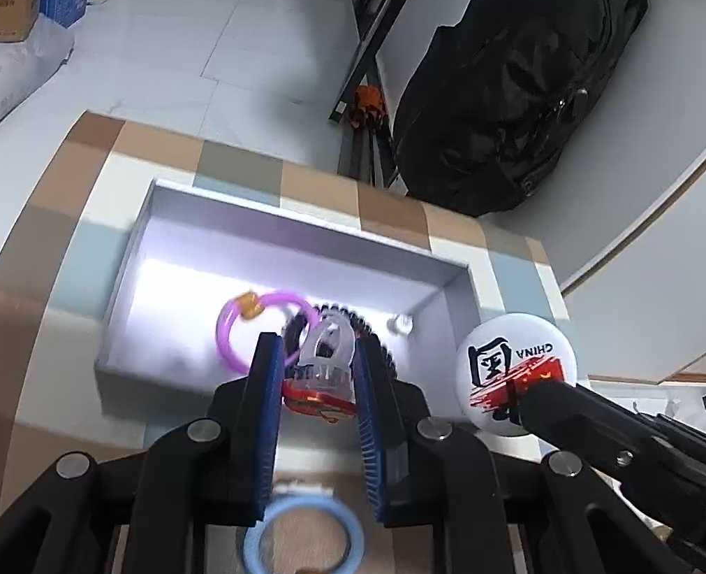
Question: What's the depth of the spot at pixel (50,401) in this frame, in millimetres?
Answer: Approximately 159 millimetres.

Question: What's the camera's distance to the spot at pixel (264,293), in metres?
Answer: Approximately 0.233 metres.

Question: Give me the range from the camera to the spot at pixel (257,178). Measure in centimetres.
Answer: Approximately 29.9 centimetres.

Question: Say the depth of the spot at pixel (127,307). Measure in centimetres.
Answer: Approximately 18.8 centimetres.

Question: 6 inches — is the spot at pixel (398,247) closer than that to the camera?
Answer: No.

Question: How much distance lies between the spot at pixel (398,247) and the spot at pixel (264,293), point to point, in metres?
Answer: Approximately 0.077 metres.

